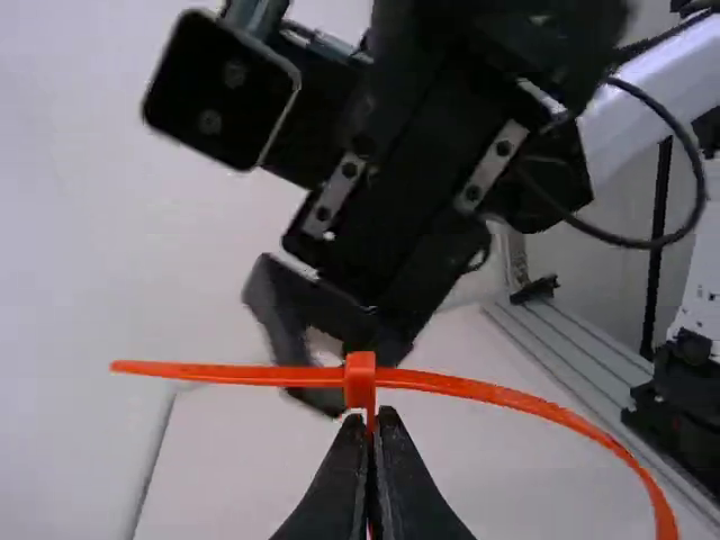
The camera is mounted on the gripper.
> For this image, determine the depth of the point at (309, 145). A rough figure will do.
~0.17 metres
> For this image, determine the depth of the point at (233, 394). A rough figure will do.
~0.88 metres
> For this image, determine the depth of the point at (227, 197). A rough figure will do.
~0.81 metres
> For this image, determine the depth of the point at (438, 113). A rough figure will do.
~0.15 metres
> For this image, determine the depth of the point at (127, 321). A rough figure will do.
~0.84 metres
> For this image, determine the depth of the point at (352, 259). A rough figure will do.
~0.17 metres
